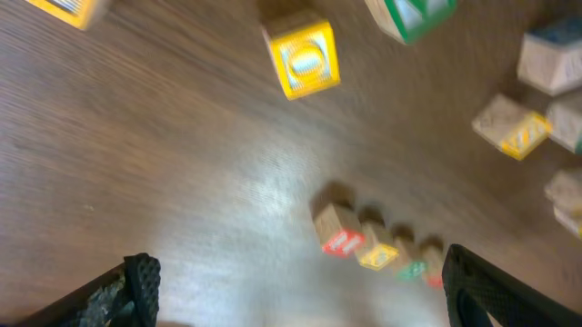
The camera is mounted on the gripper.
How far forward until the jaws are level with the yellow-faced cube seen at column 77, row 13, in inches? 2.3 in
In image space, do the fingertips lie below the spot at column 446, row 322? no
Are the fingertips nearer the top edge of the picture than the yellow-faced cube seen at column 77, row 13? no
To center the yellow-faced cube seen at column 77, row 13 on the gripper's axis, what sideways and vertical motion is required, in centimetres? 8.3 cm to the left; 7.5 cm up
